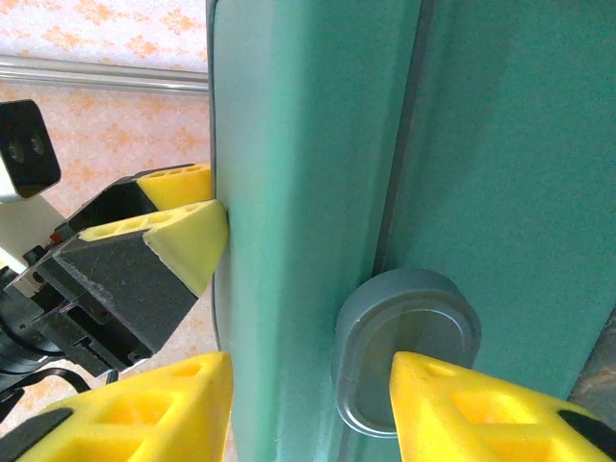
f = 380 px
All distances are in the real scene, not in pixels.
Query: How far is point (13, 149) away from point (294, 126)? Use a full sentence.
Result: A string stretched from point (13, 149) to point (294, 126) would measure 154 millimetres.
Query: How far is point (559, 412) away from point (576, 228)? Use a full sentence.
Result: A string stretched from point (559, 412) to point (576, 228) would measure 84 millimetres.
Query: How far is point (320, 76) away from point (255, 361)? Use a full sentence.
Result: A string stretched from point (320, 76) to point (255, 361) would measure 87 millimetres.
Query: Depth of point (294, 126) from the viewer? Use a full sentence.
Result: Point (294, 126) appears at a camera distance of 84 millimetres.
Query: Point (431, 79) is how far from the camera? Use a full sentence.
Result: In this image, the depth of point (431, 79) is roughly 86 millimetres.
Query: How far is point (320, 76) from me, looking through this camera? Use a full sentence.
Result: Looking through the camera, point (320, 76) is about 79 millimetres away.
Query: I'd like to know which is nearer the camera: point (13, 149) or point (559, 412). Use a full sentence.
Result: Between point (13, 149) and point (559, 412), the one more in the foreground is point (559, 412).
Query: Distance of point (255, 361) from the lens? Use a full sentence.
Result: The picture puts point (255, 361) at a depth of 119 millimetres.
